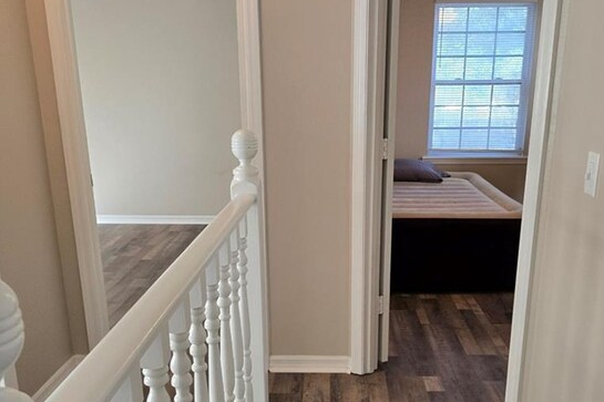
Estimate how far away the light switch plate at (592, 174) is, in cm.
179.7
